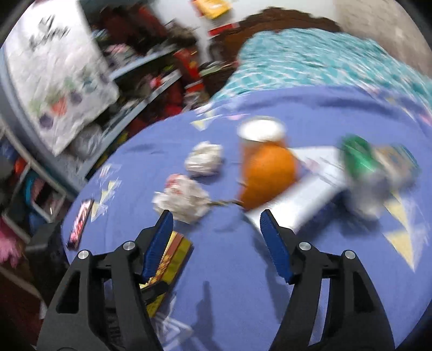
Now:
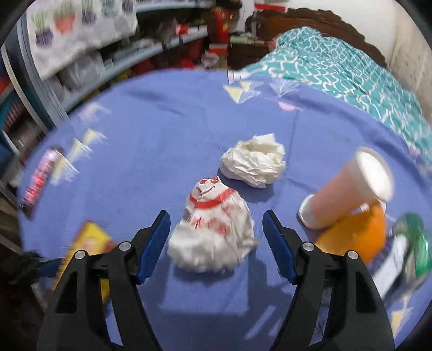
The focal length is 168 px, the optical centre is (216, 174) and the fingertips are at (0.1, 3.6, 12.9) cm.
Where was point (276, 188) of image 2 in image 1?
[224, 171]
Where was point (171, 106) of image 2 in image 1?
[159, 150]
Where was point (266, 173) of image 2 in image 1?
[207, 163]
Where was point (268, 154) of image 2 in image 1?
[207, 153]
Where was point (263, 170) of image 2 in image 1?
[205, 162]
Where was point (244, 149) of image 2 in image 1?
[193, 155]
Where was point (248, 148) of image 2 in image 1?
[196, 154]
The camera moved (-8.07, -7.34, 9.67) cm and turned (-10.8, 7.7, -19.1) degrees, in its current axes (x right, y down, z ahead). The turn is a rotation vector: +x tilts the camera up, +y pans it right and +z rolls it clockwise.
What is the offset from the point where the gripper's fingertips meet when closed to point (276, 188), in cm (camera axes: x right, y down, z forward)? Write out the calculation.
Match in image 1: (224, 171)
Lens distortion: small
Corrected for the turn = (224, 171) rotated by (10.8, -7.7, 19.1) degrees = (208, 138)
Shift in x = 208 - 276 = -68 px
Pixels from centre = 208 - 216 = -8 px
Depth = (focal length * move right - pixels from centre * move ahead) / shift = (168 * (-8.07) - (-8) * 9.67) / (-68) = (-1355.76 - (-77.36)) / (-68) = -1278.4 / (-68) = 18.8 cm
Right of the camera: about 7.0 cm
Down from the camera: about 1.6 cm
From the fingertips = (right, down, depth) - fingertips = (7.0, 1.6, 18.8) - (0.1, 3.6, 12.9) = (6.9, -2.0, 5.9) cm
If I closed now, would that point be between the fingertips? no
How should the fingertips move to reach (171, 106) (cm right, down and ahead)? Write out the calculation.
Match in image 1: (159, 150)
Lens distortion: small
Corrected for the turn = (159, 150) rotated by (10.8, -7.7, 19.1) degrees = (147, 91)
Shift in x = 147 - 171 = -24 px
Pixels from centre = 147 - 216 = -69 px
Depth = (focal length * move right - pixels from centre * move ahead) / shift = (168 * (-8.07) - (-69) * 9.67) / (-24) = (-1355.76 - (-667.23)) / (-24) = -688.53 / (-24) = 28.7 cm
Right of the camera: about -8.5 cm
Down from the camera: about -12.8 cm
From the fingertips = (right, down, depth) - fingertips = (-8.5, -12.8, 28.7) - (0.1, 3.6, 12.9) = (-8.6, -16.4, 15.8) cm
If I closed now, would that point be between the fingertips? no
